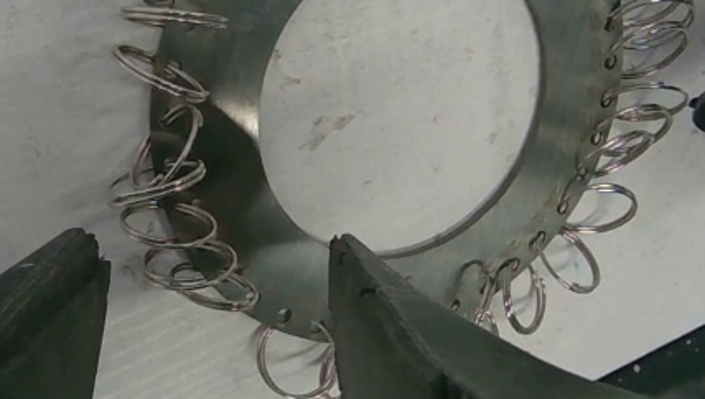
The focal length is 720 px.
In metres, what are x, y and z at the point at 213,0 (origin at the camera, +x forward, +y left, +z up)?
(0.159, 0.032, 0.046)

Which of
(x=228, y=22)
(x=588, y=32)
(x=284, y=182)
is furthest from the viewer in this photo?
(x=588, y=32)

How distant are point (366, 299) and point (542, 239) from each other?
141 mm

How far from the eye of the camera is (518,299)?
24.1cm

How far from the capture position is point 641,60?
229 mm

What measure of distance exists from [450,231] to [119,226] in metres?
0.098

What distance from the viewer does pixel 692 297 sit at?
28.3cm

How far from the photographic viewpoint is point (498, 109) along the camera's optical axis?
210mm

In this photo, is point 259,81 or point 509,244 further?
point 509,244

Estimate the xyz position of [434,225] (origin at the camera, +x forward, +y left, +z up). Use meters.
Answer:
(0.214, -0.023, -0.007)

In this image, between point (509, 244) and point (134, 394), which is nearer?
point (134, 394)

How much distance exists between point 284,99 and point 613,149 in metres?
0.115

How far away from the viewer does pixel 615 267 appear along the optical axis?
0.257m

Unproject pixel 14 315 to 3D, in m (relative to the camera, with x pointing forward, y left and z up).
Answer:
(0.090, 0.045, -0.016)

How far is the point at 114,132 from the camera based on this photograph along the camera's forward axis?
0.521 feet

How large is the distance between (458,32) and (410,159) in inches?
1.42

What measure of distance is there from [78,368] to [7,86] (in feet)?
0.214

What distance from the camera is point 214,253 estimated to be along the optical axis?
182 mm

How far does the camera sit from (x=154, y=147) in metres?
0.165

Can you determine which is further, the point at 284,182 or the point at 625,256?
the point at 625,256

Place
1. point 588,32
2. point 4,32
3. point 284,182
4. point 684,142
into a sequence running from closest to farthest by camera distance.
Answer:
point 4,32, point 284,182, point 588,32, point 684,142

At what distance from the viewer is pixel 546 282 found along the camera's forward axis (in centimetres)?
24.4

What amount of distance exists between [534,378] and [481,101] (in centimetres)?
13.5
